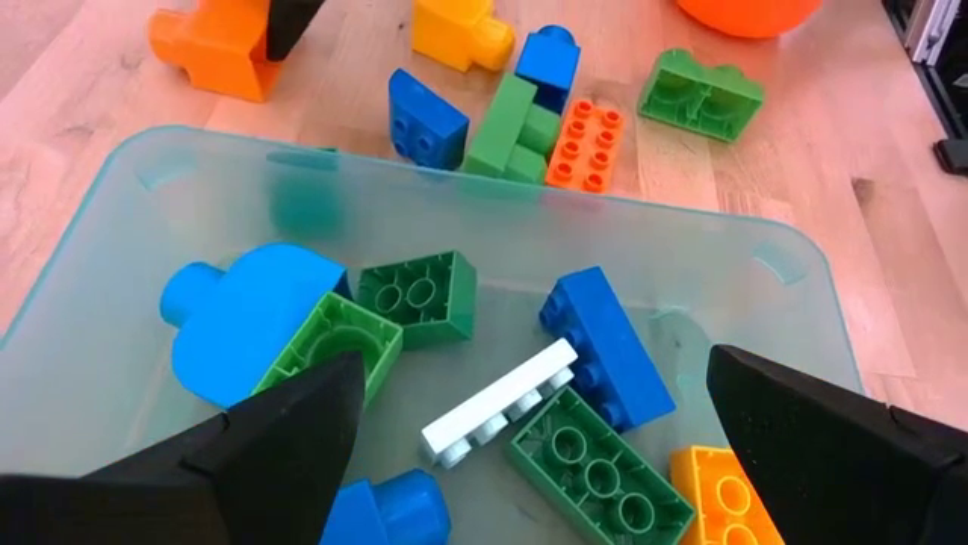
[request] Relative to the gripper, is the blue brick at (620, 386) on the left? Answer yes or no.
[reply] no
[request] How far sideways must you move the gripper to be aligned with the orange brick at (586, 149)? (in centimetres)
[reply] right 4.1 centimetres
[request] How far must the end effector move forward until its tips are level with the orange brick at (586, 149)? (in centimetres)
[reply] 16.8 centimetres
[request] If the gripper moves 2 centimetres in the direction it points, is it still short of the blue brick at (620, 386), or not? Answer yes or no.
[reply] yes
